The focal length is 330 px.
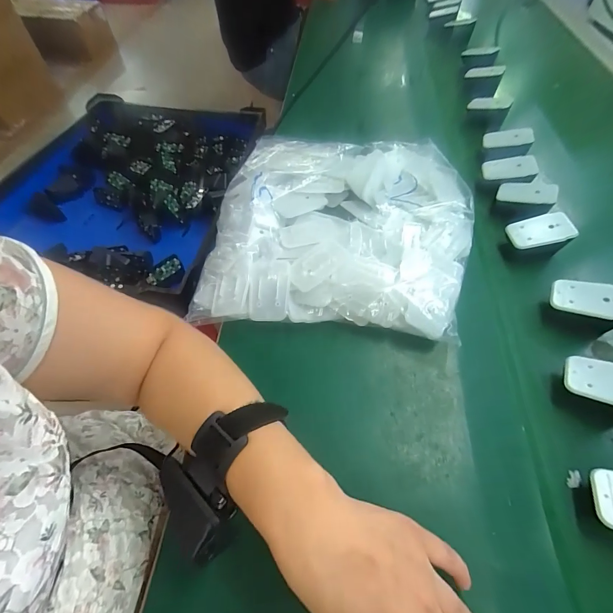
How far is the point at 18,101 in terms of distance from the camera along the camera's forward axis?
1467mm

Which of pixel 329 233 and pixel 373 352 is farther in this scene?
pixel 329 233

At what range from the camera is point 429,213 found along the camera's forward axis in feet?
1.307

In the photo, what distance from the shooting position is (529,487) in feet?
0.899

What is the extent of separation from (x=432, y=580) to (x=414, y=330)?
0.206 m

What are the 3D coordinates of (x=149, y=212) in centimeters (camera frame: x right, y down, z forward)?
(-31.4, -18.9, 66.4)

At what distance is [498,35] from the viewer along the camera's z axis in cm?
107.0

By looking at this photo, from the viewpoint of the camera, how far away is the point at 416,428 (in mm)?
300

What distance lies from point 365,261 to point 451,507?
23.5cm

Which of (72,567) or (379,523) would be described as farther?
(72,567)

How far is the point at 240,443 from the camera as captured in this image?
8.50 inches

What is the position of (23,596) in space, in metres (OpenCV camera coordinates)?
(-0.140, 0.144, 0.164)

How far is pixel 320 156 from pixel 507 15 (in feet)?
3.390

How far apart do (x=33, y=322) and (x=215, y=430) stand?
0.124 metres

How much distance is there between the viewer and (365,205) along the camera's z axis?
1.445ft

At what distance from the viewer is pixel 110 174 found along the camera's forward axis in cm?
72.9

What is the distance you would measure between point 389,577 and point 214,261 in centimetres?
32.7

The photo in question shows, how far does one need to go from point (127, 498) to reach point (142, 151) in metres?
0.717

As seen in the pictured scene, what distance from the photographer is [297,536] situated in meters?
0.190

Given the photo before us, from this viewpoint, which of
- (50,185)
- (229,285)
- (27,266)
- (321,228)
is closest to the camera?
(27,266)

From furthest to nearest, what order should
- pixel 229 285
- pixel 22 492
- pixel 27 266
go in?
pixel 229 285, pixel 27 266, pixel 22 492

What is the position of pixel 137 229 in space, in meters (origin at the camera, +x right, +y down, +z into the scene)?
(-0.344, -0.157, 0.673)

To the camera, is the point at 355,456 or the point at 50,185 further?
the point at 50,185
